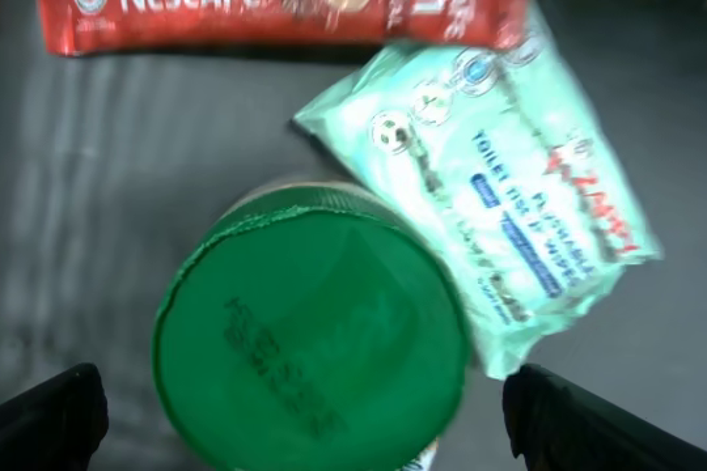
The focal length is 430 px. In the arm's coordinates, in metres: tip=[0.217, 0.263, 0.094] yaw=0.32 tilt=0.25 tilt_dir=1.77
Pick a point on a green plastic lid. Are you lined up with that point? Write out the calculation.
Green plastic lid: at (310, 342)
Spot straight below the gripper: (307, 386)
Offset right in the image ≈ 0.001 m
Offset up in the image ≈ 0.015 m
Image right, in the arm's axes = (cos(yaw), sin(yaw)) = (cos(0.32), sin(0.32)) = (0.949, 0.315)
Image up, in the arm's axes = (-sin(yaw), cos(yaw)) = (-0.315, 0.949)
Move = offset right × image right + offset up × image up = 0.001 × (0.949, 0.315) + 0.015 × (-0.315, 0.949) = (-0.004, 0.015) m
Goal = tip + move = (0.217, 0.263) + (-0.004, 0.015) = (0.213, 0.278) m
Length of the move = √((-0.004)² + 0.015²) = 0.016 m
Lined up (within 0.02 m)? 0.016 < 0.02, so yes
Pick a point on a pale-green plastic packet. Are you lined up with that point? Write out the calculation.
Pale-green plastic packet: at (507, 185)
Spot straight below the gripper: (307, 386)
Offset right in the image ≈ 0.065 m
Offset up in the image ≈ 0.042 m
Image right, in the arm's axes = (cos(yaw), sin(yaw)) = (cos(0.32), sin(0.32)) = (0.949, 0.315)
Image up, in the arm's axes = (-sin(yaw), cos(yaw)) = (-0.315, 0.949)
Move = offset right × image right + offset up × image up = 0.065 × (0.949, 0.315) + 0.042 × (-0.315, 0.949) = (0.048, 0.060) m
Goal = tip + move = (0.217, 0.263) + (0.048, 0.060) = (0.265, 0.323) m
Length of the move = √(0.048² + 0.060²) = 0.077 m
Lined up (within 0.02 m)? 0.077 ≥ 0.02, so no
